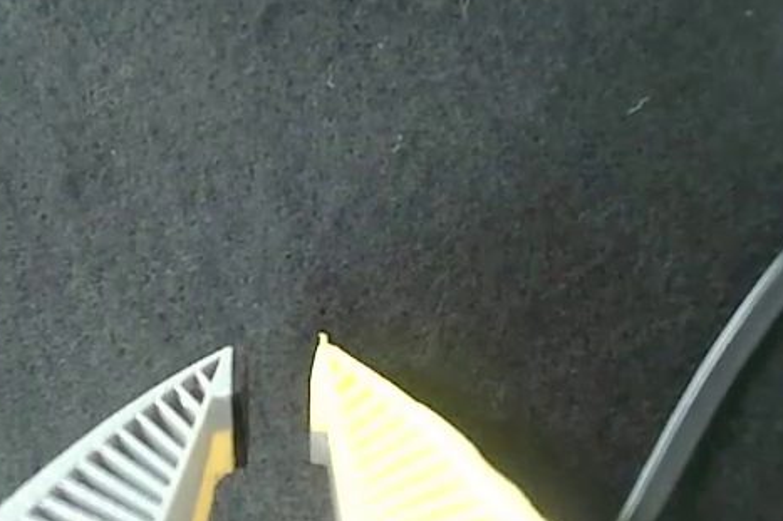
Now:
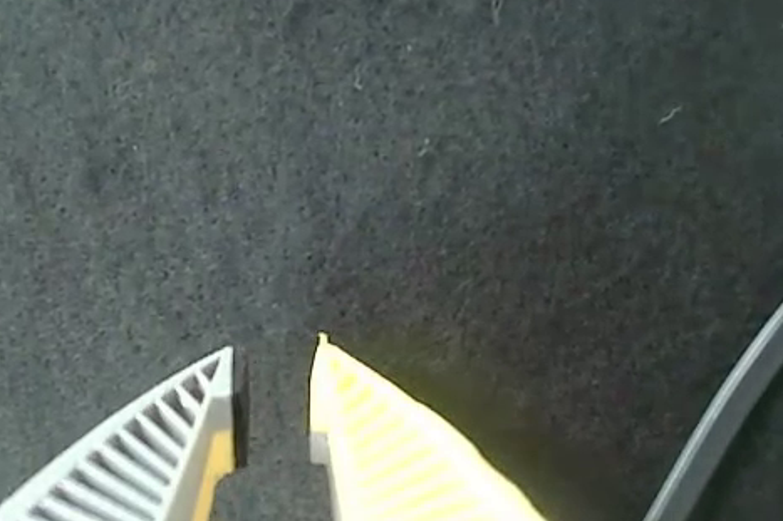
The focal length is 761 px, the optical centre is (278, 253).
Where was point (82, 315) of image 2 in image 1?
[66, 320]
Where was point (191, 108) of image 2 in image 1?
[168, 111]
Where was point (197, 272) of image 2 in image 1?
[178, 274]
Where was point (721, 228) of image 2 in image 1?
[692, 215]
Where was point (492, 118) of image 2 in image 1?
[463, 112]
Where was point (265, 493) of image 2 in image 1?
[251, 492]
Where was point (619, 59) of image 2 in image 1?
[587, 51]
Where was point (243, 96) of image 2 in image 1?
[219, 98]
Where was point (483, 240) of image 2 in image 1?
[459, 234]
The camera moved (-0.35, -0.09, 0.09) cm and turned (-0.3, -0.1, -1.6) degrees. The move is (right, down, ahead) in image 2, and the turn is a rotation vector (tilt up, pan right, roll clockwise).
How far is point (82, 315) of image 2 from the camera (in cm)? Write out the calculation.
Match in image 1: (66, 320)
Lens distortion: small
Without the rotation = (66, 320) rotated by (0.3, 0.1, 1.6) degrees = (66, 310)
Shift in x = 66 - 82 = -16 px
Pixels from centre = 66 - 278 = -212 px
Depth = (focal length * move right - pixels from centre * move ahead) / shift = (761 * (-0.35) - (-212) * 0.09) / (-16) = (-266.35 - (-19.08)) / (-16) = -247.27 / (-16) = 15.5 cm
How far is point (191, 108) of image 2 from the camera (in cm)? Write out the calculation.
Match in image 1: (168, 111)
Lens distortion: small
Without the rotation = (168, 111) rotated by (0.3, 0.1, 1.6) degrees = (173, 104)
Shift in x = 173 - 191 = -18 px
Pixels from centre = 173 - 278 = -105 px
Depth = (focal length * move right - pixels from centre * move ahead) / shift = (761 * (-0.35) - (-105) * 0.09) / (-18) = (-266.35 - (-9.45)) / (-18) = -256.9 / (-18) = 14.3 cm
